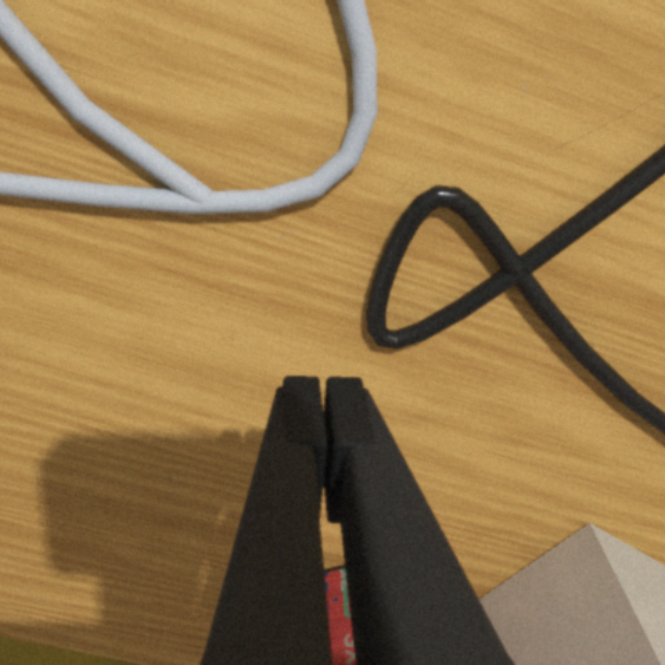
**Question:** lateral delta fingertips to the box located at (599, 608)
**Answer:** right 3.9 inches

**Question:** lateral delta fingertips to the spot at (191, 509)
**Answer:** left 1.6 inches

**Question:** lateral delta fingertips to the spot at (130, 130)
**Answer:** left 1.7 inches

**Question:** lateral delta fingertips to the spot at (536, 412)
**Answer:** right 3.0 inches

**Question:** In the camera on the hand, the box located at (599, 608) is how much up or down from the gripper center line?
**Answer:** down 4.5 inches

